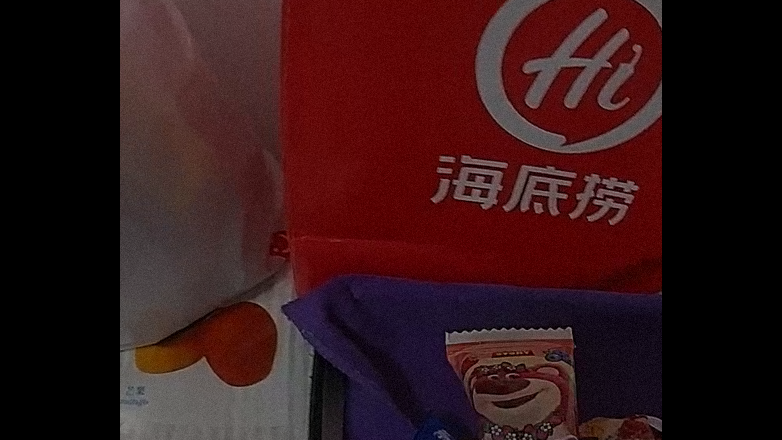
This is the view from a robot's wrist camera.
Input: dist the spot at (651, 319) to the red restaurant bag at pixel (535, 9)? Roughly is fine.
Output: about 19 centimeters
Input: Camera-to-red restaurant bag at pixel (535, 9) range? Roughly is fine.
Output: about 16 centimeters
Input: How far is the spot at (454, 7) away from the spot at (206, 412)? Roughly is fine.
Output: about 20 centimeters
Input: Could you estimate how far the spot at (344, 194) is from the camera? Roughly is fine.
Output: about 22 centimeters
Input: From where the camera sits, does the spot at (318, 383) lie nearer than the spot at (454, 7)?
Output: no
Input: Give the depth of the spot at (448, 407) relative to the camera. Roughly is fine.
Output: about 22 centimeters
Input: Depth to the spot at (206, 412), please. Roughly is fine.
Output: about 22 centimeters
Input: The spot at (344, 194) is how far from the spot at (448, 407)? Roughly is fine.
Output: about 11 centimeters
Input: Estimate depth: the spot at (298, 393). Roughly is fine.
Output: about 23 centimeters
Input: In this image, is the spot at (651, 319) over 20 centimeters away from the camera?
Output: yes
